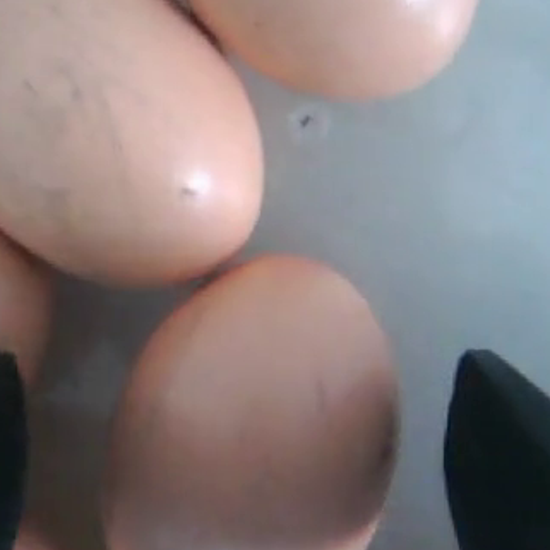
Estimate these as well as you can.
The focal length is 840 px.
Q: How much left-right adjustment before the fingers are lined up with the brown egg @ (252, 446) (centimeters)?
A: right by 0.2 centimeters
